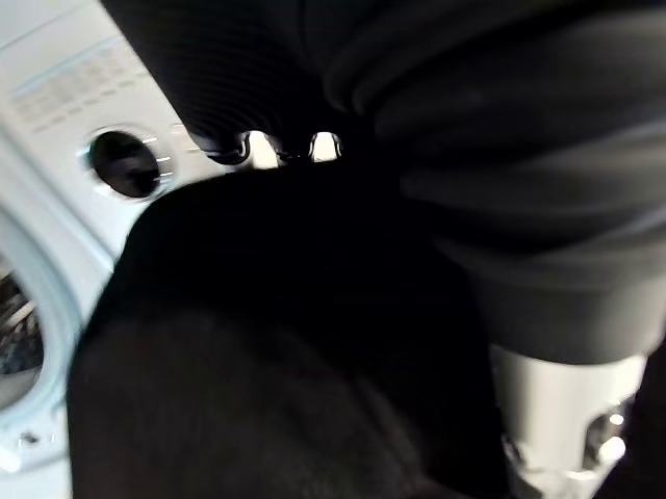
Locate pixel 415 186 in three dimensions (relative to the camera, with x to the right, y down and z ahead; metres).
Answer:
(0.016, -0.017, 0.066)

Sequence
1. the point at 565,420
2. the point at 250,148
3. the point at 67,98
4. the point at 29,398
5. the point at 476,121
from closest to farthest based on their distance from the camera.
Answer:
the point at 476,121 → the point at 565,420 → the point at 250,148 → the point at 67,98 → the point at 29,398

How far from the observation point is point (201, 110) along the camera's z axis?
0.09 m

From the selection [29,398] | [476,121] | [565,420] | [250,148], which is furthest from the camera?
[29,398]

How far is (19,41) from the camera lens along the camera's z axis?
0.665ft

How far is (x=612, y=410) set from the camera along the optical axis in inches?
2.65

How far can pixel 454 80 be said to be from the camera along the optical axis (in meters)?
0.05

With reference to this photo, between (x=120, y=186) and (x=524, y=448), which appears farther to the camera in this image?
(x=120, y=186)

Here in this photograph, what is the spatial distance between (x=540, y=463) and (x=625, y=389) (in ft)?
0.09

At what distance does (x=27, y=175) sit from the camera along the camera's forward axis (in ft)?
0.79

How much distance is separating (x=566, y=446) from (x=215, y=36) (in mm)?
117

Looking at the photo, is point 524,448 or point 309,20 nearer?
point 309,20

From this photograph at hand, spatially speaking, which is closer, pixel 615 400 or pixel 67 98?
pixel 615 400

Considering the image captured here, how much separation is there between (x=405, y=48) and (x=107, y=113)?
27.4 cm

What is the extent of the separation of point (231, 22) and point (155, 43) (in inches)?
0.72

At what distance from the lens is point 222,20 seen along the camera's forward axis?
0.06 metres

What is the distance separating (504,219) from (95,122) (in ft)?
0.96

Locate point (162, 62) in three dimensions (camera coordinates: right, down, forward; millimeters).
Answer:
(-40, -46, 72)

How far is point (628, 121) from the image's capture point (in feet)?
0.14

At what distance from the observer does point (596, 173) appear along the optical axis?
0.155 feet

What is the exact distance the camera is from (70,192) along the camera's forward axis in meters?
0.25

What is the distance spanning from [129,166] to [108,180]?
1.9cm

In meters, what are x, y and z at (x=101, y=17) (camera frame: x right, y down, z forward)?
(-0.159, -0.168, 0.210)
